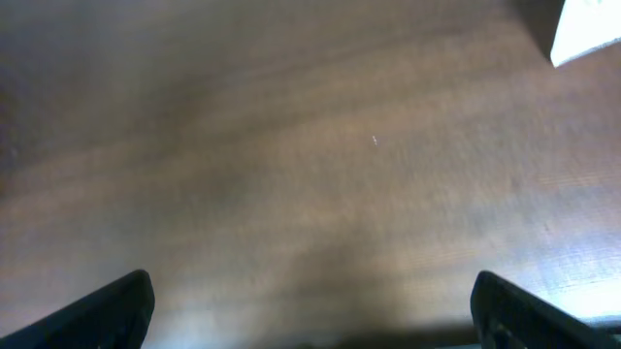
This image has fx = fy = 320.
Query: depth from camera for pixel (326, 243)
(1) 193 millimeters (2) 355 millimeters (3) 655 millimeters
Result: 2
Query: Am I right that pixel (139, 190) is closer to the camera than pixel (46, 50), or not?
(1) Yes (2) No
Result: 1
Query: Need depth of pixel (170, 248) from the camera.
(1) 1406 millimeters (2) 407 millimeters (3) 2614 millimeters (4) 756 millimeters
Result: 2
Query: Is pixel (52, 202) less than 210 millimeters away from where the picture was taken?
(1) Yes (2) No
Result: 2
